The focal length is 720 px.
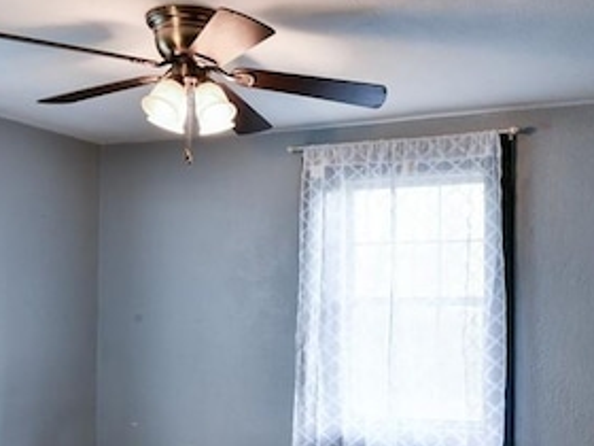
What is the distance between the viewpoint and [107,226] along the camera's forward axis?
15.1ft

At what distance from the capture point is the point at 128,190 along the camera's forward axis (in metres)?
4.54

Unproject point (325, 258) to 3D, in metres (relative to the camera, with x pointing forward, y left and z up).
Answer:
(3.69, -0.15, -0.18)

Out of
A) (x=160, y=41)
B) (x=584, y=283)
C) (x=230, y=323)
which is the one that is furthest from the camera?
(x=230, y=323)

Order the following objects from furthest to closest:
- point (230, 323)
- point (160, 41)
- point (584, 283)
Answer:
point (230, 323)
point (584, 283)
point (160, 41)

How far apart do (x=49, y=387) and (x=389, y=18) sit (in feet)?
9.60

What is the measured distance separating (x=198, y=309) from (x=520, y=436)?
194cm

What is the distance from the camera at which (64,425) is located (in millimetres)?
4314

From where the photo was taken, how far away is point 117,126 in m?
4.18

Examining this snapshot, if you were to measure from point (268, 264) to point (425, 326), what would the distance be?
39.6 inches

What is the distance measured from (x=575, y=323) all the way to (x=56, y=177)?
116 inches

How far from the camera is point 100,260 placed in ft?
15.1

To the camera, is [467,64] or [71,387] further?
[71,387]

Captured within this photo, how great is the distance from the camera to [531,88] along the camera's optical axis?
120 inches

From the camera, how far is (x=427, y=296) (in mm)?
3398

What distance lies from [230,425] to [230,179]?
1.35 meters

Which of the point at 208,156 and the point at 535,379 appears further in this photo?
the point at 208,156

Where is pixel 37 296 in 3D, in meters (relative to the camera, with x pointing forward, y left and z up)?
(4.25, 1.36, -0.41)

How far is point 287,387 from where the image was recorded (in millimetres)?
3876

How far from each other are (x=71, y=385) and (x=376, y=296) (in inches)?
75.8

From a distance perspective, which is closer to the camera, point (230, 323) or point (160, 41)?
point (160, 41)

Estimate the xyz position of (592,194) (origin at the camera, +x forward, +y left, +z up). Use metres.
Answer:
(3.12, -1.33, 0.14)

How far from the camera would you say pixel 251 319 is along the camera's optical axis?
4.03 meters
